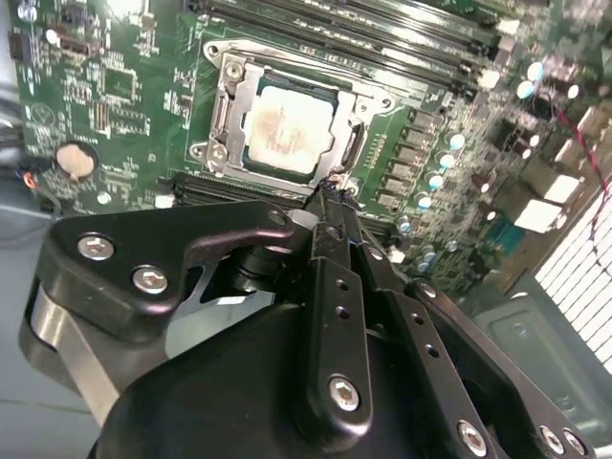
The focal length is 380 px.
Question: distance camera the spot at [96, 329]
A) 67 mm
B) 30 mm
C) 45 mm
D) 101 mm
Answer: A

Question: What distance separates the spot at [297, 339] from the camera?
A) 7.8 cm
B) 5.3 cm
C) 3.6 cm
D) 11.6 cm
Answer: A

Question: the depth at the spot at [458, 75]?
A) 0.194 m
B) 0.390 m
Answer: A

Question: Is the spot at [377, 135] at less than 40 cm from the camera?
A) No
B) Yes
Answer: B

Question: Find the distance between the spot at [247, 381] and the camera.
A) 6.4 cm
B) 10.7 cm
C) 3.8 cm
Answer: A

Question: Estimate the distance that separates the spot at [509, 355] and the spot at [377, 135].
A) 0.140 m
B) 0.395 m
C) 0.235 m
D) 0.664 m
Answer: A

